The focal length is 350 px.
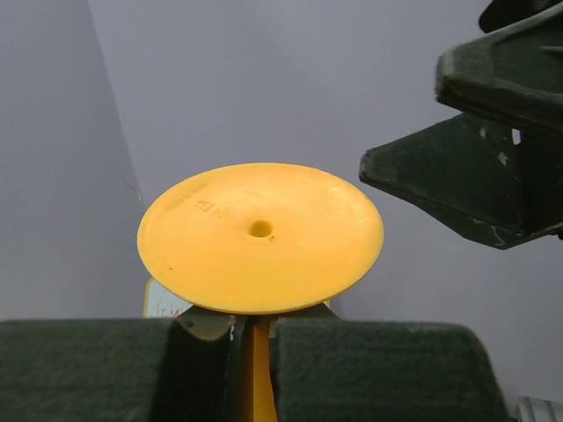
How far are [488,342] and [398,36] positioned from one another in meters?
0.50

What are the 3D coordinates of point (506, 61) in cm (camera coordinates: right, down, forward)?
(5.9, -4.1, 9.1)

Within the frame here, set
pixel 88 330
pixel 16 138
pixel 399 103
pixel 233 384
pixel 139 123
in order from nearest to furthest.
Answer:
pixel 88 330 → pixel 233 384 → pixel 399 103 → pixel 16 138 → pixel 139 123

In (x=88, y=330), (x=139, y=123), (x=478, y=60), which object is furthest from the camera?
(x=139, y=123)

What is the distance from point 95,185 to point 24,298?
8.90 inches

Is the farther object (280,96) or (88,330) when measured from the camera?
(280,96)

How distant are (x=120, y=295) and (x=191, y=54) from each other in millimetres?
503

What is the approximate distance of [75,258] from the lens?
0.62 m

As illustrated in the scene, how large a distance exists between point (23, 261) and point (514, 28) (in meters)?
0.67

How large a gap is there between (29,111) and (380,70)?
1.764 feet

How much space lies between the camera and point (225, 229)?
0.11 m

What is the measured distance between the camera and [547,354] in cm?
54.2

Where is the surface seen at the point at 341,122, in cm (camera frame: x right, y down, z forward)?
(8.7, -14.0, 52.0)

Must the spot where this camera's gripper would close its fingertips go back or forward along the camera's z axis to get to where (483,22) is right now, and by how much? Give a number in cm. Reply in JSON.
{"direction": "forward", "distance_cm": 5.6}

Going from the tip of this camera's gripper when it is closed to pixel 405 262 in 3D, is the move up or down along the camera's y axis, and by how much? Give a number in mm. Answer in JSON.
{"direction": "down", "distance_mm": 60}

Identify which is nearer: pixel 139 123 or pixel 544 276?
pixel 544 276

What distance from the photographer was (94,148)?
0.65 metres

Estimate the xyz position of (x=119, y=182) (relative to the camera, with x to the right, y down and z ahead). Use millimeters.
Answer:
(-339, -68, 704)

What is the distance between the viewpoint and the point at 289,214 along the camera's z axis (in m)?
0.11

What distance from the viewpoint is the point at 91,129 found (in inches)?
25.04

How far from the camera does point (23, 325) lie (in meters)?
0.03

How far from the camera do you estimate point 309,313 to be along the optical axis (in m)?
0.08

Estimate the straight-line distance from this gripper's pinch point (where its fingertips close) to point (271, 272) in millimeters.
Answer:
57

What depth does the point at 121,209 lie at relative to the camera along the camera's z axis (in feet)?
2.34

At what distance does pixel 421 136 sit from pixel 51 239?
0.63 metres

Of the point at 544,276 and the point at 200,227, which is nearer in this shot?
the point at 200,227

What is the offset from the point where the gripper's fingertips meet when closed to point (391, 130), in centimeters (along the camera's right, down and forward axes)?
(16.1, -14.1, 34.7)
